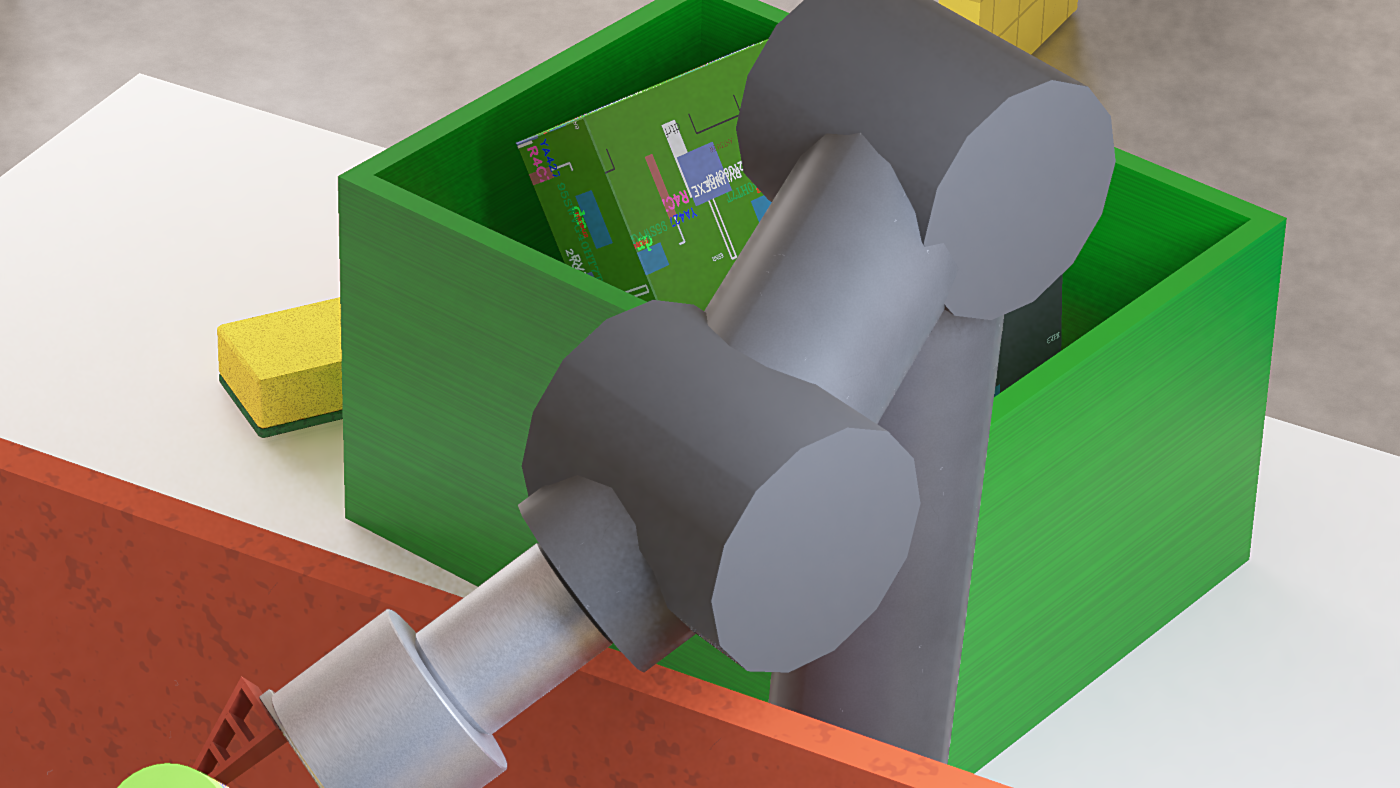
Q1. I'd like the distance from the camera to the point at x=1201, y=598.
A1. 8.3ft or so.

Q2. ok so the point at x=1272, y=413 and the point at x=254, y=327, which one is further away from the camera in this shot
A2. The point at x=1272, y=413 is farther.

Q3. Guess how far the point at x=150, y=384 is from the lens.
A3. About 8.7ft.

